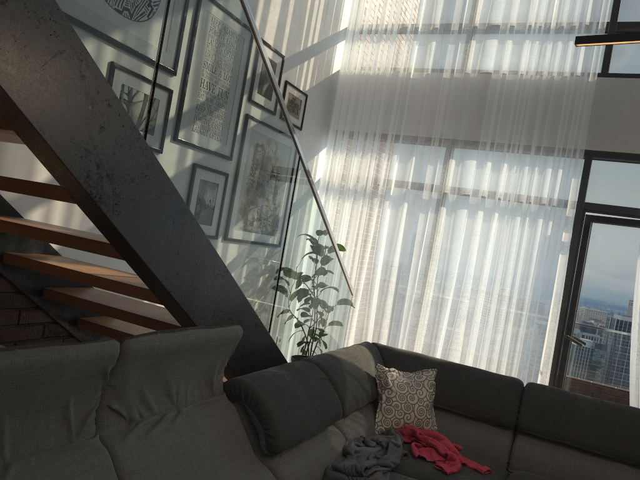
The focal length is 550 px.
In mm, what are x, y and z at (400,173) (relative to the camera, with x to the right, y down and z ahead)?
(744, -612, 5094)

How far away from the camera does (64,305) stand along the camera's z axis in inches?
119

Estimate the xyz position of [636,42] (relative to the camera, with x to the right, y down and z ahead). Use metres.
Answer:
(0.98, -0.61, 1.72)

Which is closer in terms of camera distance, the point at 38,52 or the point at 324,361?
the point at 38,52

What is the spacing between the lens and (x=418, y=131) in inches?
204

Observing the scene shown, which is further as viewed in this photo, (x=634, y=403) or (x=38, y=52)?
(x=634, y=403)

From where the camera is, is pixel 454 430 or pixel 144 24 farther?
pixel 454 430

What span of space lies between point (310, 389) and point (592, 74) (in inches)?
144

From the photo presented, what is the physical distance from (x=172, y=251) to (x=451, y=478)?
162 cm

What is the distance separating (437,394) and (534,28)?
3.31 meters

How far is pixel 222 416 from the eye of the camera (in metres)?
2.05

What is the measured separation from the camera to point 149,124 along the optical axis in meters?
1.81

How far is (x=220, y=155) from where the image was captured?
85.6 inches

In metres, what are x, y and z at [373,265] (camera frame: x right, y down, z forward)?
(0.51, 0.25, 5.25)

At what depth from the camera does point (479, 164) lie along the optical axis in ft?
15.8

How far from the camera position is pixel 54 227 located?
238 centimetres

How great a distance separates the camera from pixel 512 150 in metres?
4.72

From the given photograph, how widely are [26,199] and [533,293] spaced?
3.75 metres

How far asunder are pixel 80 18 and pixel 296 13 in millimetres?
3477

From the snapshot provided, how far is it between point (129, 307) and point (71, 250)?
0.56 m

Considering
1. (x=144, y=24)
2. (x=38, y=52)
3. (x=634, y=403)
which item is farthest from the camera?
(x=634, y=403)

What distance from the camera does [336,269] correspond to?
11.1ft

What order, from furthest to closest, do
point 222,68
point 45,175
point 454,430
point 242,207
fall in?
point 454,430 > point 45,175 > point 242,207 > point 222,68
